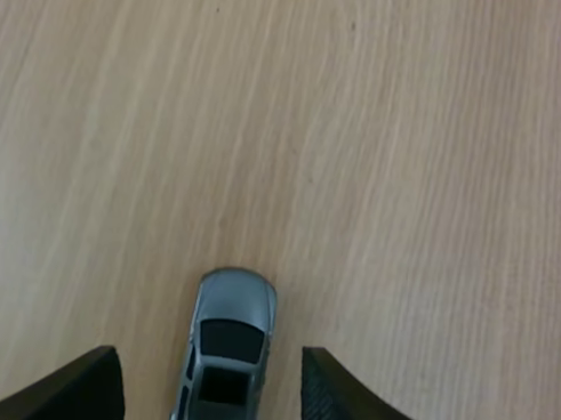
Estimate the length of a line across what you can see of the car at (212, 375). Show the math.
Real size: about 2.5 cm
Opposite edges: (182, 369), (262, 386)
Size in pixels = sqrt((262 - 182)^2 + (386 - 369)^2) = 82 px
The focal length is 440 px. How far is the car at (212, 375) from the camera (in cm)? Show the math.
Depth = focal length * real size / size in pixels = 440 * 2.5 / 82 = 13.4 cm
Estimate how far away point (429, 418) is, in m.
0.16
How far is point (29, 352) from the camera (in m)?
0.15
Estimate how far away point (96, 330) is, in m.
0.15
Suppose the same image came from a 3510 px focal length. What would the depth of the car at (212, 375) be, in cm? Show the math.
Depth = focal length * real size / size in pixels = 3510 * 2.5 / 82 = 107.0 cm
